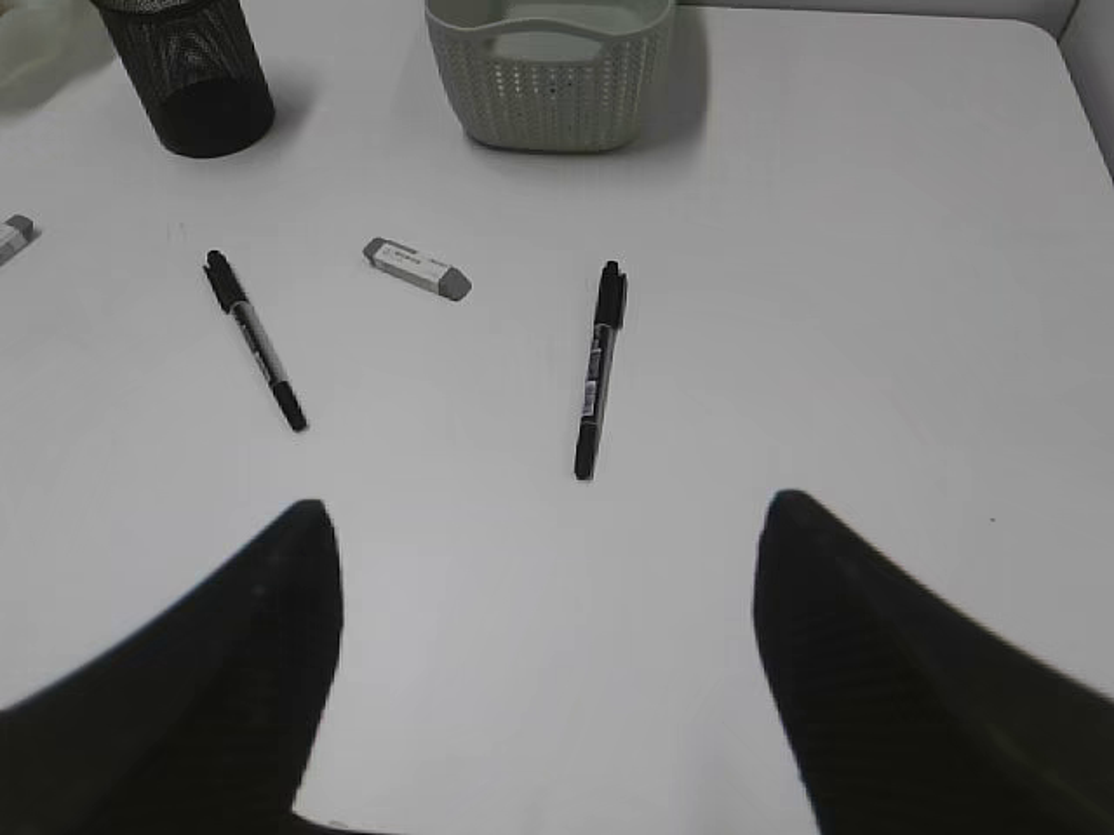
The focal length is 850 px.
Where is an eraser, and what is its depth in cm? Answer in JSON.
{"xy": [389, 256], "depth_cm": 48.0}
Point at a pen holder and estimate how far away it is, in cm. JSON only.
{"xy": [187, 51], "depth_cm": 50.3}
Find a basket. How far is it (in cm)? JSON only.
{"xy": [543, 77], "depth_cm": 49.0}
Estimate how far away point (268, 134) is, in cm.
56.4
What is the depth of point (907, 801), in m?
0.077
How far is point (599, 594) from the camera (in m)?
0.366
